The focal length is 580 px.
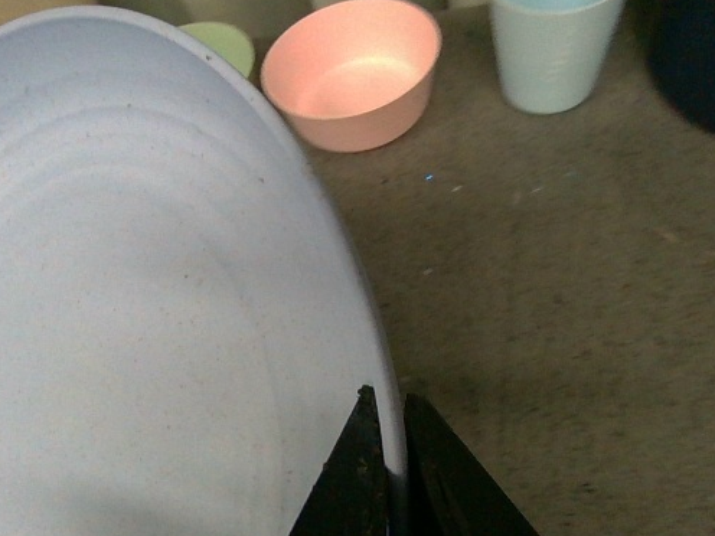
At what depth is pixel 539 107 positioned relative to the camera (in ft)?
1.204

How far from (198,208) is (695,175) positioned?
0.301 metres

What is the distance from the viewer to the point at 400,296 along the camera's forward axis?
321 millimetres

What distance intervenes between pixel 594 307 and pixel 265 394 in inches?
8.82

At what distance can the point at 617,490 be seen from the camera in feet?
0.801

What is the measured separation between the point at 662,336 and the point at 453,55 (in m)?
0.246

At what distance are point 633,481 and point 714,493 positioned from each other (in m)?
0.030

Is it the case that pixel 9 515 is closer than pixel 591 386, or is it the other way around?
pixel 9 515

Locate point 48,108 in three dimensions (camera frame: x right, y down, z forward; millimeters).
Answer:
(-82, -42, 149)

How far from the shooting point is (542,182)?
34.6cm

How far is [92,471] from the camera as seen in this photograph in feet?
0.440

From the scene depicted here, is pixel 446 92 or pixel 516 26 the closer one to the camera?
pixel 516 26

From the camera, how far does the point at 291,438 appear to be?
4.42 inches

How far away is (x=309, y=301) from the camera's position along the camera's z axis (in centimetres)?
11.2

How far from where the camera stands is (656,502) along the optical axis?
0.239m

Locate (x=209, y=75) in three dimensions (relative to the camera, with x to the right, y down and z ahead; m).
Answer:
(-0.030, -0.039, 0.114)

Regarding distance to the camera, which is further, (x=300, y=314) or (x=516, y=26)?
(x=516, y=26)

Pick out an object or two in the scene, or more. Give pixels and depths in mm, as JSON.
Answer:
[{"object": "counter", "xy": [590, 294], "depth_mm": 298}]
